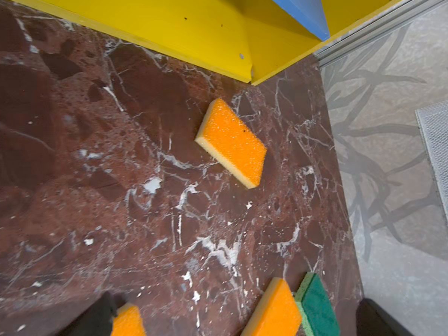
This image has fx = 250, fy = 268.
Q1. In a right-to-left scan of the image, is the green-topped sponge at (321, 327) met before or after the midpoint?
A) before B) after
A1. A

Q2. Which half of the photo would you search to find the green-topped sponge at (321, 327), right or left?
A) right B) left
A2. A

